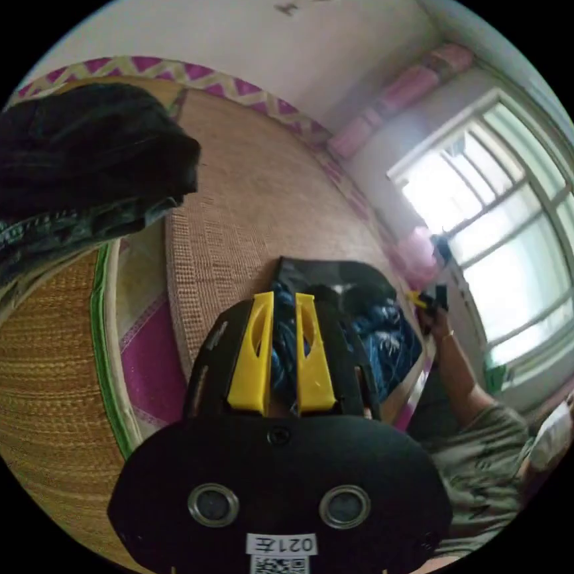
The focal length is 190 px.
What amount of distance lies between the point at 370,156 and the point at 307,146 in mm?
831

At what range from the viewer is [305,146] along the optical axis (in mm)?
1609

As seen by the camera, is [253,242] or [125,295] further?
[253,242]

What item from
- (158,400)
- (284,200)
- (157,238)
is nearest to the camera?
(158,400)

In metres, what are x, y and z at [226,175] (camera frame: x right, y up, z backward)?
(-0.227, 0.419, -0.615)

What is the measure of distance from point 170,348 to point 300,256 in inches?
18.73

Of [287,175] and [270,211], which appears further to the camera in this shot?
[287,175]

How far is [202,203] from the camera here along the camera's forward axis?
0.485 metres

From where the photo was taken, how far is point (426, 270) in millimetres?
1317

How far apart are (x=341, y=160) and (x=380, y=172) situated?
0.541 meters

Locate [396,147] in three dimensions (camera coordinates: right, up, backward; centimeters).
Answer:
(125.7, 161.9, -159.2)

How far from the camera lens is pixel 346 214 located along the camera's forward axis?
1.152 m

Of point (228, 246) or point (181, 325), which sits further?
point (228, 246)

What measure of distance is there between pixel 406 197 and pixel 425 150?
0.668 m

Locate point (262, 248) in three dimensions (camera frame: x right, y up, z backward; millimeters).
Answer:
(-73, 112, -542)

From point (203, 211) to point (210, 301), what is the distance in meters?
0.274

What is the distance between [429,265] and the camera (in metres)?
1.298

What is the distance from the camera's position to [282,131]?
1449 millimetres

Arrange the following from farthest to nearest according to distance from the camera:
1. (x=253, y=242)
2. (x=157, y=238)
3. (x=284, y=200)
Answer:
(x=284, y=200) → (x=253, y=242) → (x=157, y=238)

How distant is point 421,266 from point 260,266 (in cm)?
143.7

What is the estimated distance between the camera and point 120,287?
0.290 metres

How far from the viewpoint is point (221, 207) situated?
1.710 ft

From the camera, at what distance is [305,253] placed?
0.660 metres
